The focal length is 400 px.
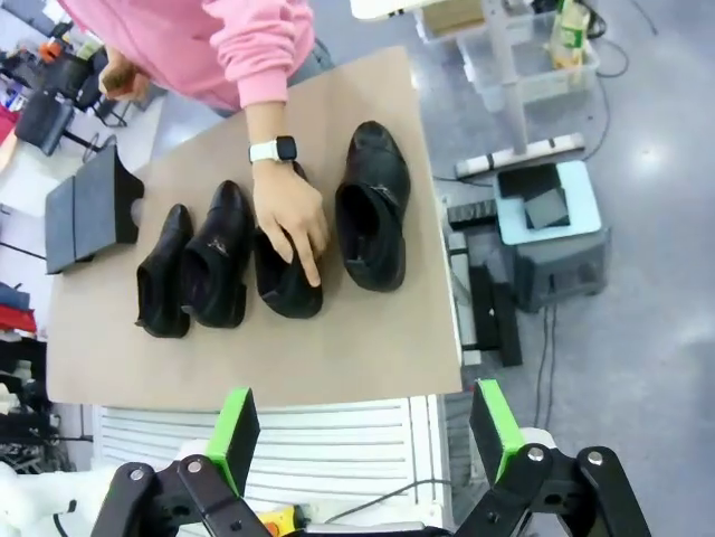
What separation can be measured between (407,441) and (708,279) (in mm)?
1241

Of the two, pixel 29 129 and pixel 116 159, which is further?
pixel 29 129

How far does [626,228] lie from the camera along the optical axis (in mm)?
1214

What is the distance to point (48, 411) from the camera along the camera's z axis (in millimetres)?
2430

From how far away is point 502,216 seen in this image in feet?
3.205

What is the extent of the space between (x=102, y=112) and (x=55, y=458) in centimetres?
307.1

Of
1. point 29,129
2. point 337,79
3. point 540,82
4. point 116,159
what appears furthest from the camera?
point 29,129

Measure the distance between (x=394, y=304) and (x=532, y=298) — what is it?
0.762 m

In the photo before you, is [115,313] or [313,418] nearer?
[313,418]

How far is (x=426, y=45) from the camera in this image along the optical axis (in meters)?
1.718

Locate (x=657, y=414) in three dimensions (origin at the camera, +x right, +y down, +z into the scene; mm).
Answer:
(991, 454, 1028)

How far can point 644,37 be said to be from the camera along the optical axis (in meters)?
1.285

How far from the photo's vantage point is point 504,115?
1.475 meters

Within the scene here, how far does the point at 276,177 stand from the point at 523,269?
2.412 ft

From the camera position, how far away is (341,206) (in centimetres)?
52.4

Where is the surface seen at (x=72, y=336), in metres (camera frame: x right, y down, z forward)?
(-0.795, 0.164, 0.925)

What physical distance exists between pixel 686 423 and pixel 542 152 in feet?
3.639

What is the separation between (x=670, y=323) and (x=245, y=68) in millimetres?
1416

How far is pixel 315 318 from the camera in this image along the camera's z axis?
23.76 inches

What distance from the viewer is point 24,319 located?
4.977 feet

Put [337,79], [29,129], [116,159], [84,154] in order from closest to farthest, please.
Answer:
[337,79] → [116,159] → [29,129] → [84,154]

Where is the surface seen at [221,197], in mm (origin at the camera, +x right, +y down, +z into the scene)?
(-247, -144, 698)

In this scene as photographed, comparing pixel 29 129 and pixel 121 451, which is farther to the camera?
pixel 29 129
